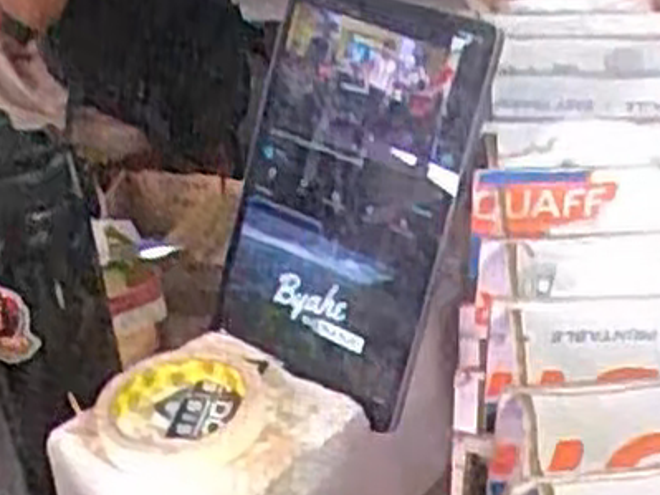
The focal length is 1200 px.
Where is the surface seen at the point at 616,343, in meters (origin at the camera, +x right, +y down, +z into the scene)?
(0.143, 0.048, 0.592)

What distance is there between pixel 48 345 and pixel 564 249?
12.81 inches

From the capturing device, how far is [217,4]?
1.65m

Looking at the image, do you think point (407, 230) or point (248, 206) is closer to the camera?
point (407, 230)

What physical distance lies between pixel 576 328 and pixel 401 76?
22.5 cm

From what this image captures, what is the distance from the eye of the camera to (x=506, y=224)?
27.72 inches

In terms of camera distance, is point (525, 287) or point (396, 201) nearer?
point (525, 287)

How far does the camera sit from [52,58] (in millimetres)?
1953

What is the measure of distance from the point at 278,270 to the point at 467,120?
0.16 m

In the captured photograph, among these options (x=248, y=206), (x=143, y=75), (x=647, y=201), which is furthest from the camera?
(x=143, y=75)

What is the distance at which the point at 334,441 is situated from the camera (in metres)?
0.71

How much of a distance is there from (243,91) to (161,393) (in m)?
1.06

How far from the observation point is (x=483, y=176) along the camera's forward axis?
2.254 feet

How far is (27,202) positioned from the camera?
73.5 cm

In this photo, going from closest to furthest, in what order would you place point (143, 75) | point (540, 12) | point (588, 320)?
point (588, 320)
point (540, 12)
point (143, 75)

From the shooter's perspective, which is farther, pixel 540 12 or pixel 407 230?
pixel 540 12

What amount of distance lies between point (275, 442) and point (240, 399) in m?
0.04

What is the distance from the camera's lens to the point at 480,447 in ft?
2.01

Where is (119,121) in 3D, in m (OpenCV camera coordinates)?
(-0.332, -0.200, 1.970)

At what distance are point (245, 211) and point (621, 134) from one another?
0.832ft

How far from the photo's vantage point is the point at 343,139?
0.77m

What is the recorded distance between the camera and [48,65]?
195.9 centimetres

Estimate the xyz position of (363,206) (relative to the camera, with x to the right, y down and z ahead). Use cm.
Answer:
(2.1, -2.6, 75.1)
